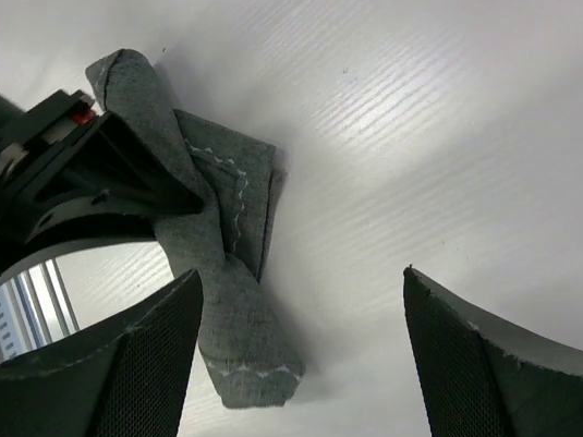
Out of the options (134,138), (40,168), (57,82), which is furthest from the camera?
(57,82)

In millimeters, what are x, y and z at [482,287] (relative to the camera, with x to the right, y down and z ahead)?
(94, 34, 206)

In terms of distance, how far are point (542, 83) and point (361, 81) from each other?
0.089 meters

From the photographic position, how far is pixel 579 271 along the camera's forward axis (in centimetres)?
18.5

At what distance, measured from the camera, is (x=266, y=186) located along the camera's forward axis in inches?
10.39

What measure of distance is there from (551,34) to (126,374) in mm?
213

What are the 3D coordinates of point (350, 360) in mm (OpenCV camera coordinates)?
(34, 83, 246)

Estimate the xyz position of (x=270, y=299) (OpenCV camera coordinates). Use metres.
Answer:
(-0.013, 0.052, 0.273)

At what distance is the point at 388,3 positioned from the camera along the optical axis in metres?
0.224

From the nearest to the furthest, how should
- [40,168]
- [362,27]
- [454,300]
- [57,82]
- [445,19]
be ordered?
[454,300], [40,168], [445,19], [362,27], [57,82]

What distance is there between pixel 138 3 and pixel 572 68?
0.290 m

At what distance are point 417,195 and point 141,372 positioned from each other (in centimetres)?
16.7

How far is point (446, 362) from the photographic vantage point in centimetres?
10.2

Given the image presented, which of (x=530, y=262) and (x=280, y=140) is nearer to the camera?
(x=530, y=262)

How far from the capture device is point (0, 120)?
0.654ft

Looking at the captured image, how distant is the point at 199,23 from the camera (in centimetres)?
29.2

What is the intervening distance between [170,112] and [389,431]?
0.243 meters

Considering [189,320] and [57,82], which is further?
[57,82]

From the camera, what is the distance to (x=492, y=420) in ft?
0.252

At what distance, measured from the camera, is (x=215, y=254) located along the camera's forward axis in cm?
26.4

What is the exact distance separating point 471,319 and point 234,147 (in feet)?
0.678

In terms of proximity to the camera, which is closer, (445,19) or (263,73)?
(445,19)

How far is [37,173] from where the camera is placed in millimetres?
185
